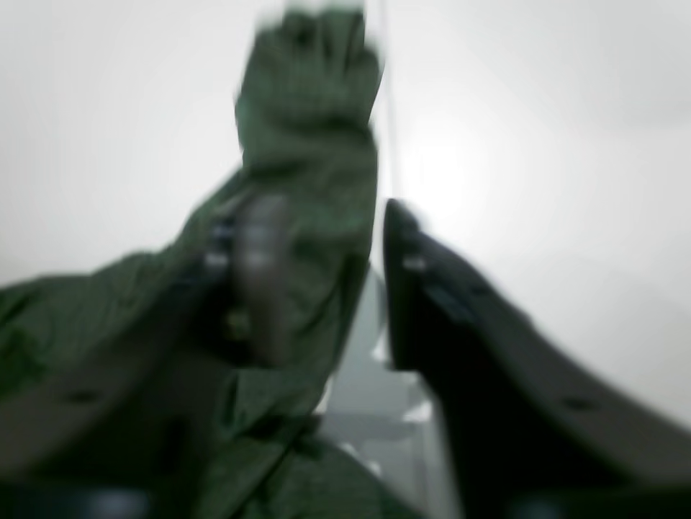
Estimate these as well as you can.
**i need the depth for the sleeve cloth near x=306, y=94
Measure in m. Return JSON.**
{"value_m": 0.189}

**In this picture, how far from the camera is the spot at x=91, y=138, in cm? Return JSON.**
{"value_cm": 25.2}

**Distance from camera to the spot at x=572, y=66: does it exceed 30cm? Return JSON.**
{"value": false}

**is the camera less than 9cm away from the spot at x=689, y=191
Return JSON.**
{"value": false}

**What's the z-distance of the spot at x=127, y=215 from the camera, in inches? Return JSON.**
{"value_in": 9.5}

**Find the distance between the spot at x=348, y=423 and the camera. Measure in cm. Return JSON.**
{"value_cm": 19.1}

